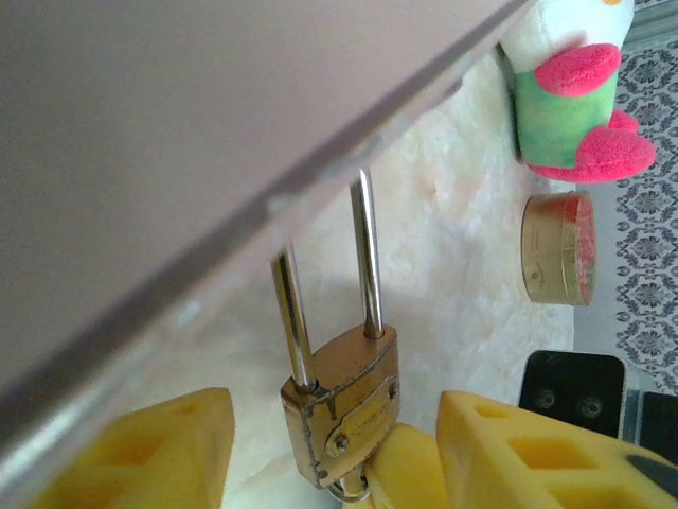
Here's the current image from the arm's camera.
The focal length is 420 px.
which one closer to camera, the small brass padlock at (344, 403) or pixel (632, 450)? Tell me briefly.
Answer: pixel (632, 450)
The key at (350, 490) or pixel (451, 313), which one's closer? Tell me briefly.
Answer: The key at (350, 490), by the look of it.
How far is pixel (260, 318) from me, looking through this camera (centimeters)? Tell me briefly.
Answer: 13 centimetres, roughly.
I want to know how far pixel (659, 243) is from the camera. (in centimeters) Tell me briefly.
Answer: Its depth is about 52 centimetres.
